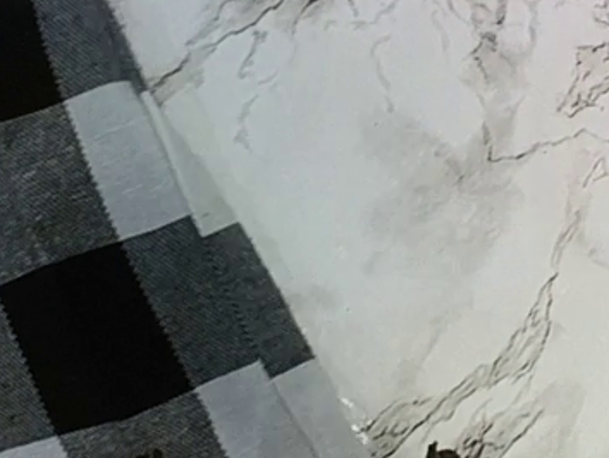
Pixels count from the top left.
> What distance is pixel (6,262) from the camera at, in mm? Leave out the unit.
131
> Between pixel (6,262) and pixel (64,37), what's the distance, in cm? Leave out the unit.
5.8
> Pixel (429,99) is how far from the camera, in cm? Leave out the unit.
16.3
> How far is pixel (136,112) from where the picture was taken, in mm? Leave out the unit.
136
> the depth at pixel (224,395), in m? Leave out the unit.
0.138
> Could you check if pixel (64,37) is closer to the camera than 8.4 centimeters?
no
